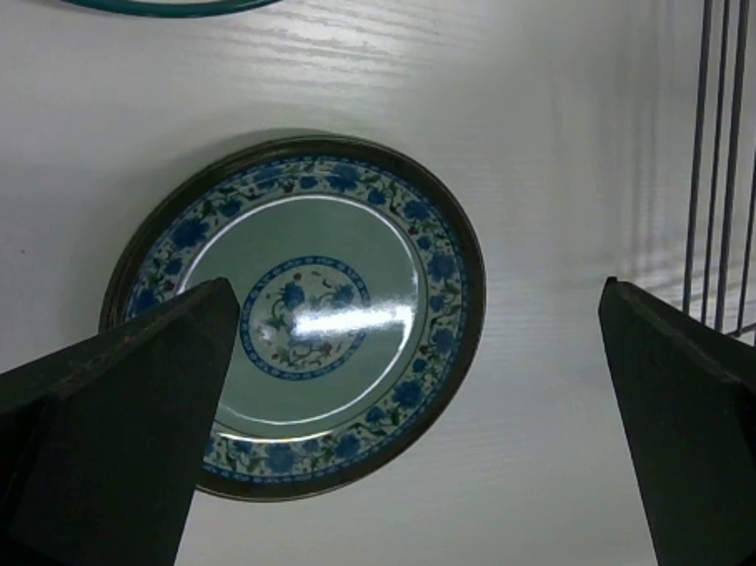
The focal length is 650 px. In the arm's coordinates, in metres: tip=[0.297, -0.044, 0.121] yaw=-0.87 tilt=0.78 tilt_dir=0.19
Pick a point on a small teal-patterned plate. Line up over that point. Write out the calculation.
Small teal-patterned plate: pixel (347, 253)
Spot straight below the gripper: (295, 209)
Gap right in the picture ≈ 0.020 m
Gap up in the picture ≈ -0.021 m
Picture right, in the arm's axes = (cos(yaw), sin(yaw)) = (cos(-0.87), sin(-0.87)) = (0.645, -0.764)
Picture up, in the arm's axes = (-sin(yaw), cos(yaw)) = (0.764, 0.645)
Move = gap right × picture right + gap up × picture up = 0.020 × (0.645, -0.764) + (-0.021) × (0.764, 0.645) = (-0.003, -0.029) m
Target = tip + move = (0.297, -0.044) + (-0.003, -0.029) = (0.294, -0.073) m
Length of the move = √((-0.003)² + (-0.029)²) = 0.029 m
Lined up already (within 0.02 m)? 0.029 ≥ 0.02, so no
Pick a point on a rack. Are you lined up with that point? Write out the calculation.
Rack: pixel (746, 292)
Spot straight below the gripper: (295, 209)
Gap right in the picture ≈ 0.264 m
Gap up in the picture ≈ -0.076 m
Picture right, in the arm's axes = (cos(yaw), sin(yaw)) = (cos(-0.87), sin(-0.87)) = (0.645, -0.764)
Picture up, in the arm's axes = (-sin(yaw), cos(yaw)) = (0.764, 0.645)
Move = gap right × picture right + gap up × picture up = 0.264 × (0.645, -0.764) + (-0.076) × (0.764, 0.645) = (0.112, -0.251) m
Target = tip + move = (0.297, -0.044) + (0.112, -0.251) = (0.409, -0.295) m
Length of the move = √(0.112² + (-0.251)²) = 0.275 m
Lined up (within 0.02 m)? 0.275 ≥ 0.02, so no
